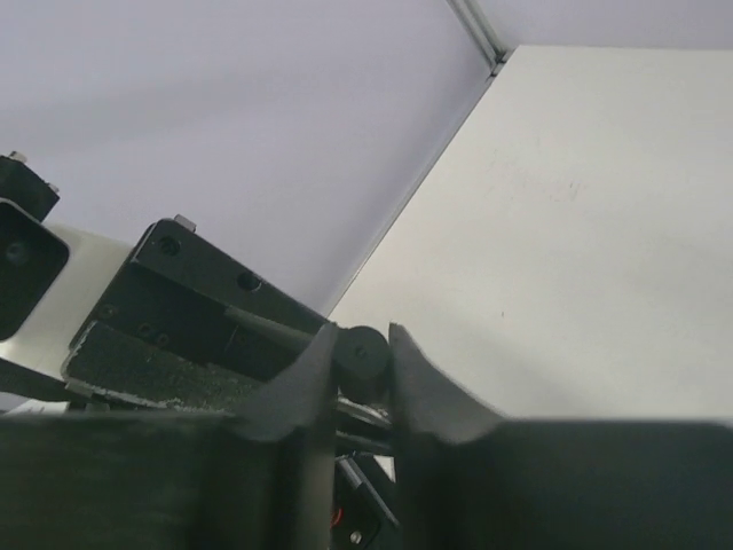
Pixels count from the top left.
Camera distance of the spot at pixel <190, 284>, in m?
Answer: Approx. 0.17 m.
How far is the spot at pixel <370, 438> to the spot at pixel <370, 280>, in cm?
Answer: Approx. 65 cm.
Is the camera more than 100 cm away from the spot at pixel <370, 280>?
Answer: No.
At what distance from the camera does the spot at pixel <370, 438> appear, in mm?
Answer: Approx. 149 mm.
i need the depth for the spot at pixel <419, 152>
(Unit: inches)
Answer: Approx. 34 in.
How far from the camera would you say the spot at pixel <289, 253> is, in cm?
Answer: Approx. 81 cm.
